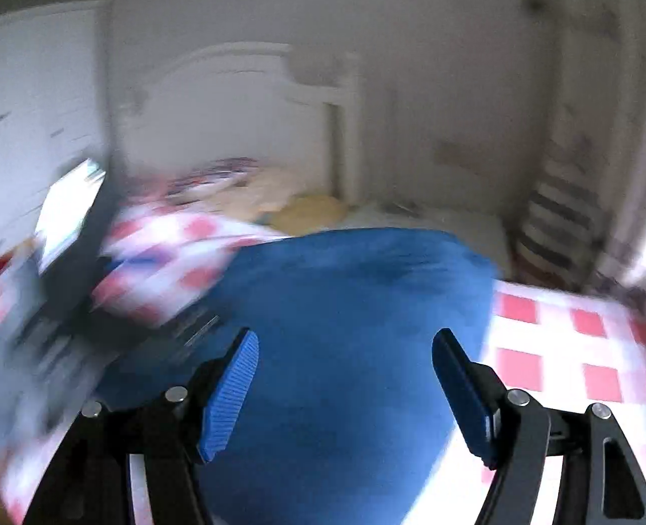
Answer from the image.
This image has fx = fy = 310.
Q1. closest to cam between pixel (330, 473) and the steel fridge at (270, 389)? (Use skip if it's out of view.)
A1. skip

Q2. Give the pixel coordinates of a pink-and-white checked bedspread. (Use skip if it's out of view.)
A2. (588, 352)

